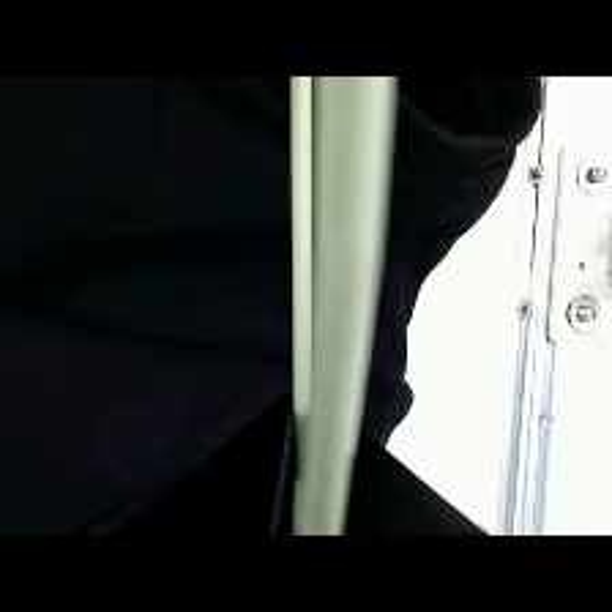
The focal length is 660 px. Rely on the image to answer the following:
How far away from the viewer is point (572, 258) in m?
0.346

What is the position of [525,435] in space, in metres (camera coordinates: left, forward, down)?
(-0.126, 0.342, 0.062)

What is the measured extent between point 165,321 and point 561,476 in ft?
0.770

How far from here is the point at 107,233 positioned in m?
0.242

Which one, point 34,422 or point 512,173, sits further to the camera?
point 512,173

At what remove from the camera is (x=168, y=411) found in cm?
25.2

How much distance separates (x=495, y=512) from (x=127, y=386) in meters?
0.205

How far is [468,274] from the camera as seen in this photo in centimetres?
32.5

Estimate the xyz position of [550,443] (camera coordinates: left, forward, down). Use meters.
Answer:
(-0.141, 0.348, 0.068)

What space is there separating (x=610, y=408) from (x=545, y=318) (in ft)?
0.226

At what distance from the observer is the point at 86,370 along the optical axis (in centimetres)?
24.4

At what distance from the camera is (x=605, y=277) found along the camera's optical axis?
35.2cm

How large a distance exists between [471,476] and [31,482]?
209mm

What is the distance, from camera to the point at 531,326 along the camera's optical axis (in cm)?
33.9

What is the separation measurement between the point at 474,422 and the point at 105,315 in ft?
0.626

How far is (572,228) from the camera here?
345mm

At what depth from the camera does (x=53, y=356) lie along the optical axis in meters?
0.240

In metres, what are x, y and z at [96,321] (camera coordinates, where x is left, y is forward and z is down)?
(0.070, 0.245, 0.002)

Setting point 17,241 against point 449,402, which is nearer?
point 17,241

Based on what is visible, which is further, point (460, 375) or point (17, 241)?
point (460, 375)

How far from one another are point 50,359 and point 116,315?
0.093 feet
